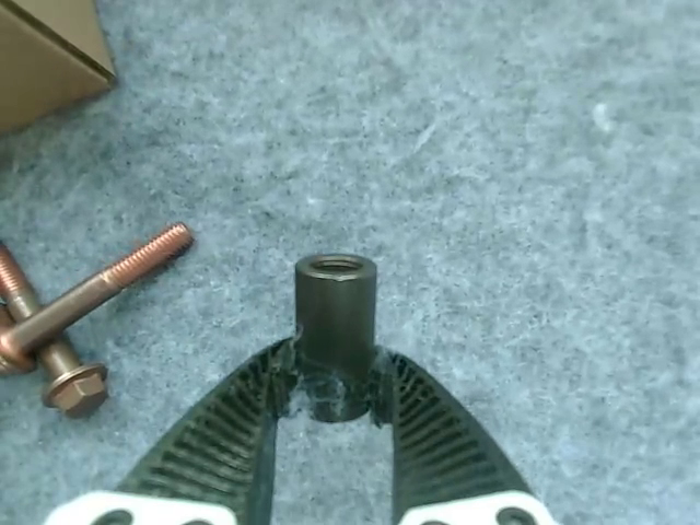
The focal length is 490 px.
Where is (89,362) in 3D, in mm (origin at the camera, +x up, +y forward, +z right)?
(-35, 172, -95)

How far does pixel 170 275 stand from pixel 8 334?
52mm

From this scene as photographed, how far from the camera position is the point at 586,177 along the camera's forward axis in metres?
0.151

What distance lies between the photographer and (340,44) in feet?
0.550

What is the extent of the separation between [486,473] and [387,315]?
0.250ft

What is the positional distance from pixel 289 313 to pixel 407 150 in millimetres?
66

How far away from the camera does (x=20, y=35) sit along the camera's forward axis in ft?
0.466

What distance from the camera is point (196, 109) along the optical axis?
17.4cm

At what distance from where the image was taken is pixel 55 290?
177 millimetres

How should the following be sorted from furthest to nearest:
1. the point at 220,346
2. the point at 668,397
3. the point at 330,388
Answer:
the point at 220,346
the point at 668,397
the point at 330,388

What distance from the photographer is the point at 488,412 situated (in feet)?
0.493

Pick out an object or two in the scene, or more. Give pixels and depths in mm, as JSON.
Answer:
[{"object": "sleeve", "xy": [335, 301], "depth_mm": 106}]

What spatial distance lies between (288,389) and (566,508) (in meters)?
0.093

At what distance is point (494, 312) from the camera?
0.152 m

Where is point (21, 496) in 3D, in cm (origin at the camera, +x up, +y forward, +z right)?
(-8.2, 17.2, -12.0)

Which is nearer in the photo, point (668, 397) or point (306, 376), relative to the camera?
point (306, 376)

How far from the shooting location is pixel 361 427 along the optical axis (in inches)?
6.12

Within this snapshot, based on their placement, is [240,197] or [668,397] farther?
[240,197]
